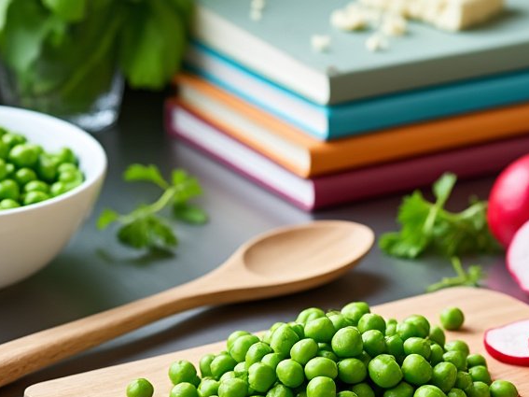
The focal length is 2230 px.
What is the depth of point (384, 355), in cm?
97.5
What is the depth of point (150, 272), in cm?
113.6
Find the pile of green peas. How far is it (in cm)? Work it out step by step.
Pixel: (338, 385)
Edges: (131, 396), (508, 381)
Size in pixels = sqrt((508 - 131)^2 + (396 - 381)^2) = 377 px
Real size: about 16.4 cm
Distance = focal length * real size / size in pixels = 2230 * 16.4 / 377 = 97.0 cm
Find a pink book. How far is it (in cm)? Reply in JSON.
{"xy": [389, 171], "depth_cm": 122.5}
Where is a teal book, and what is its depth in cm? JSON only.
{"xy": [410, 101], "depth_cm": 122.3}
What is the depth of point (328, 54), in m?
1.213
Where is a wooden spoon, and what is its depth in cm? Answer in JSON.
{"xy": [62, 342], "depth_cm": 103.9}
